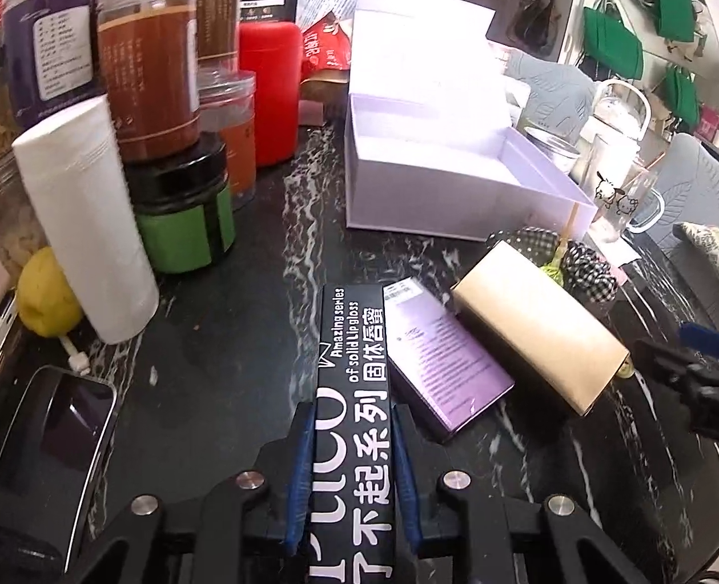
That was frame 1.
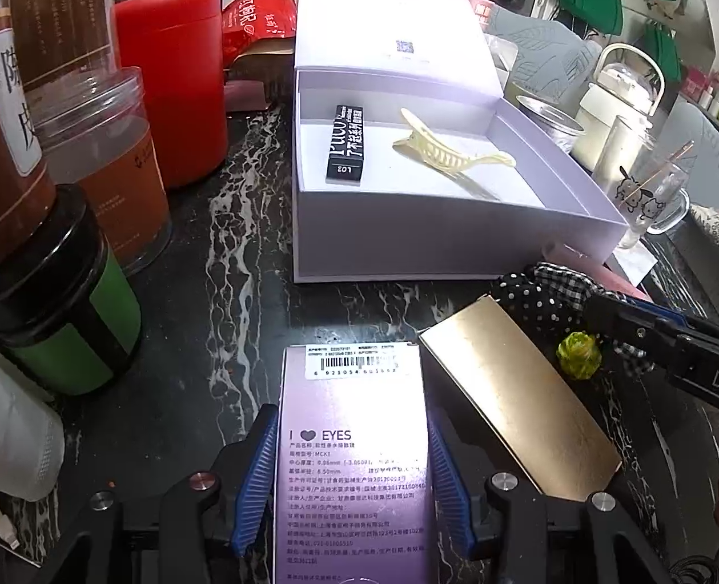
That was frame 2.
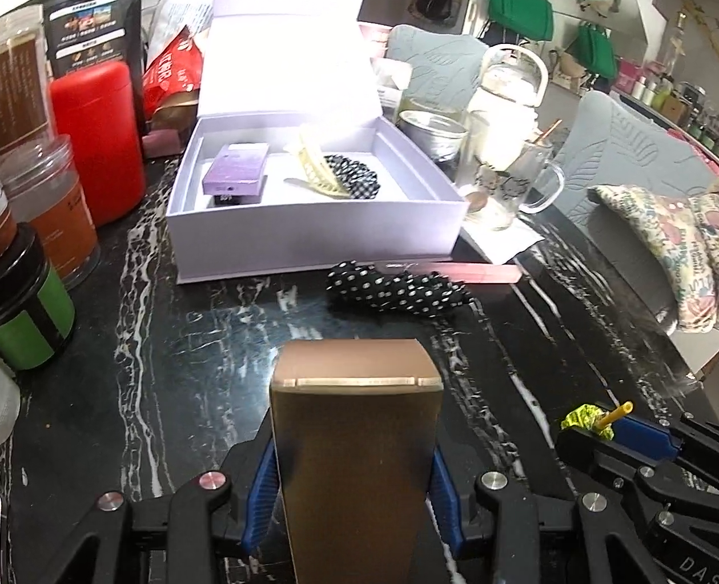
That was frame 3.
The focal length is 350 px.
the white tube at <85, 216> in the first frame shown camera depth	118 millimetres.
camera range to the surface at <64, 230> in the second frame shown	92 millimetres.
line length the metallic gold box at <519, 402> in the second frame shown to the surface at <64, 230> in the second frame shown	179 millimetres.
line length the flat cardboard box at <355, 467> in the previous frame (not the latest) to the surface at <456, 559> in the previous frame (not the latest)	69 millimetres.
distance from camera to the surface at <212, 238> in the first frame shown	206 millimetres.
